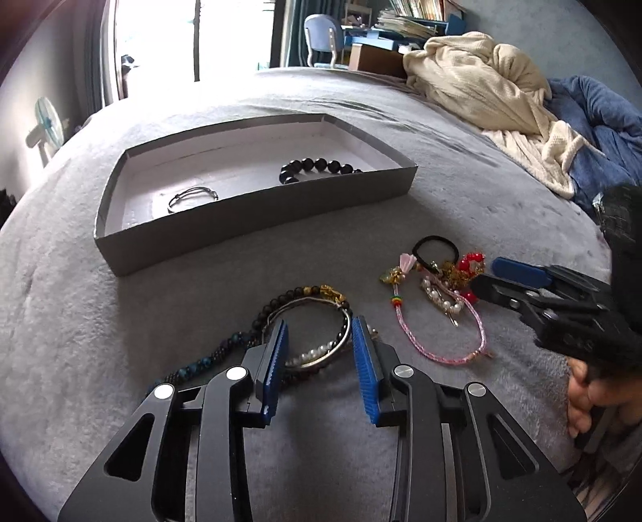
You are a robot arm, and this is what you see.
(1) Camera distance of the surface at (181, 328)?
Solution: Approximately 12.1 cm.
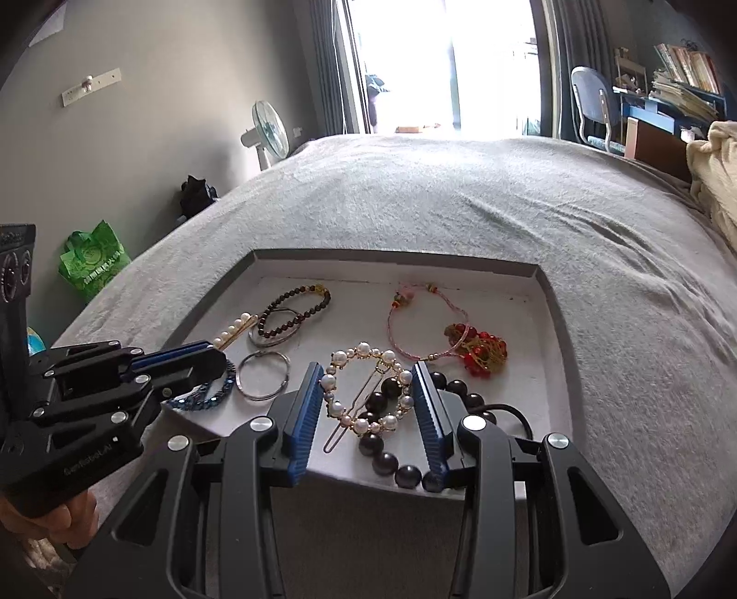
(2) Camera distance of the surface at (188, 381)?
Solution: Approximately 11.4 cm.
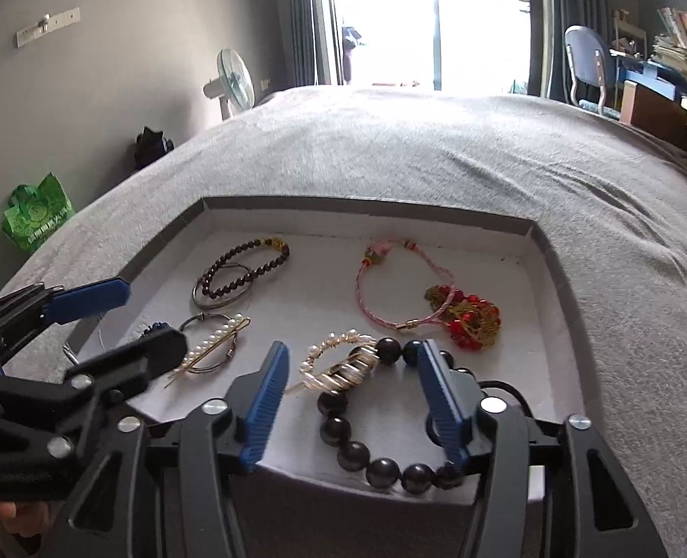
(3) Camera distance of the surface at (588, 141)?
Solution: Approximately 46.3 cm.
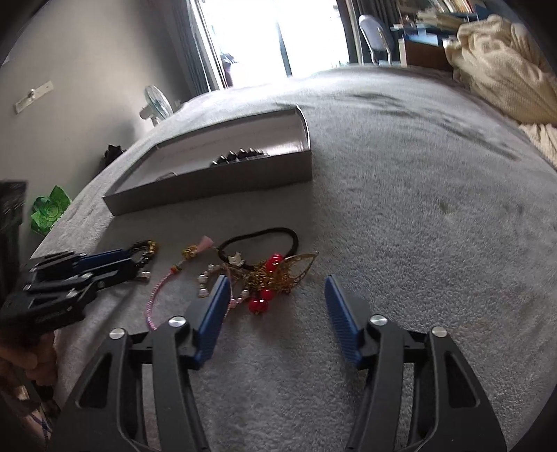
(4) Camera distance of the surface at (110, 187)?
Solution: Approximately 25.4 cm.
